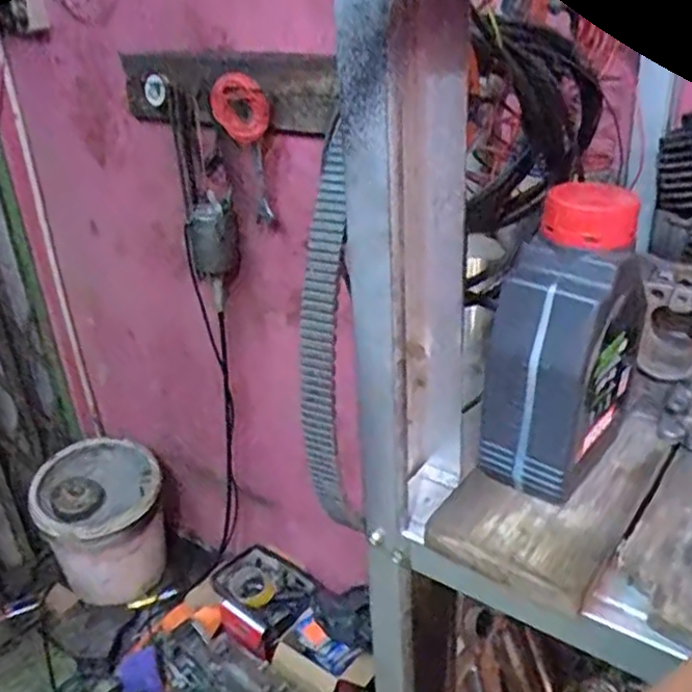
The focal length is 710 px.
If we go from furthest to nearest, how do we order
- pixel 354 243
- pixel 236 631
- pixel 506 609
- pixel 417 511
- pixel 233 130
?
pixel 236 631, pixel 233 130, pixel 417 511, pixel 506 609, pixel 354 243

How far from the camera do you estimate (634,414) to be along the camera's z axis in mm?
530

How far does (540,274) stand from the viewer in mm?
410

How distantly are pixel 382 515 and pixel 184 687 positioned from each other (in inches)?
49.93

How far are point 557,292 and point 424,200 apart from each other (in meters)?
0.099

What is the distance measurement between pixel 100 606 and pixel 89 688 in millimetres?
192

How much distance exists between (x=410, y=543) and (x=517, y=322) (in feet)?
0.533

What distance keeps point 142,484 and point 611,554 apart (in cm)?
139.8

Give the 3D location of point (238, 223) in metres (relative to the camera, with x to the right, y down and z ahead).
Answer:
(-0.184, -0.209, 1.222)

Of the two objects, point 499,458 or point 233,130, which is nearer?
point 499,458

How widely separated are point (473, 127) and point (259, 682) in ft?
3.632

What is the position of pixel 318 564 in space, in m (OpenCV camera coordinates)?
(-0.067, 0.534, 1.742)

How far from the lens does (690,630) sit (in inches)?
15.06

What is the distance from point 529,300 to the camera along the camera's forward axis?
0.414m

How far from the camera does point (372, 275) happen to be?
1.291 ft

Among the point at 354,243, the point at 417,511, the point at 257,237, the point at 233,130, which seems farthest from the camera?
the point at 257,237

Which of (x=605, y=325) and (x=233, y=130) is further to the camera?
(x=233, y=130)

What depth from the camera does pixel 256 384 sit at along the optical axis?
4.840 feet

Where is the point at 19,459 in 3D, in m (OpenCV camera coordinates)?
(-0.802, 0.279, 1.752)

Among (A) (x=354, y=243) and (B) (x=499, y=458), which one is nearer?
(A) (x=354, y=243)

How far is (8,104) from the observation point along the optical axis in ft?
4.193

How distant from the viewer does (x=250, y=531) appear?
168.6 centimetres

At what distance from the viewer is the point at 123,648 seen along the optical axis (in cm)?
161.6
